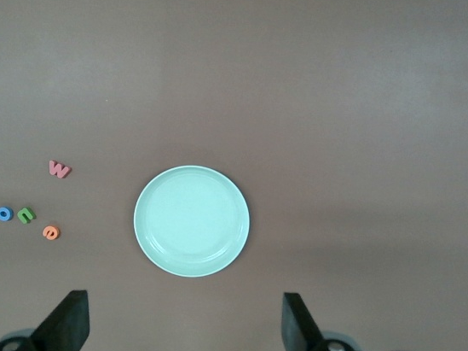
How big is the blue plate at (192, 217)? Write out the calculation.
Real size: about 19.8 cm
Edge pixels: (134, 221), (249, 221)
Apparent size = 249 - 134 = 115 px
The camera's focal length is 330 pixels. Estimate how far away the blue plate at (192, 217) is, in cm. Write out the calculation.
Depth = focal length * real size / apparent size = 330 * 19.8 / 115 = 56.8 cm
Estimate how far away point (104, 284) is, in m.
0.617
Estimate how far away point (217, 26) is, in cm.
53.5
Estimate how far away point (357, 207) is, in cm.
57.4
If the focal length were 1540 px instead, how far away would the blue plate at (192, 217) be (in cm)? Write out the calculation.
Depth = focal length * real size / apparent size = 1540 * 19.8 / 115 = 265.1 cm
